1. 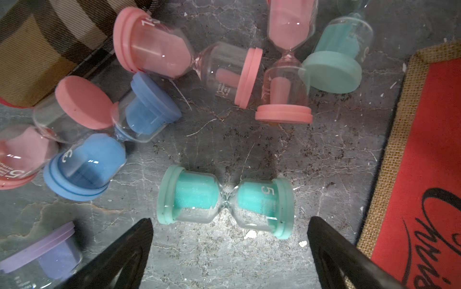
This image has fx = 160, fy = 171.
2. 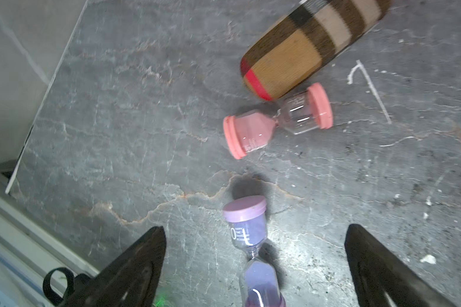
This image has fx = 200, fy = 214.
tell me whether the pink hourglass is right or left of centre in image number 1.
left
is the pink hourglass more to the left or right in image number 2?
right
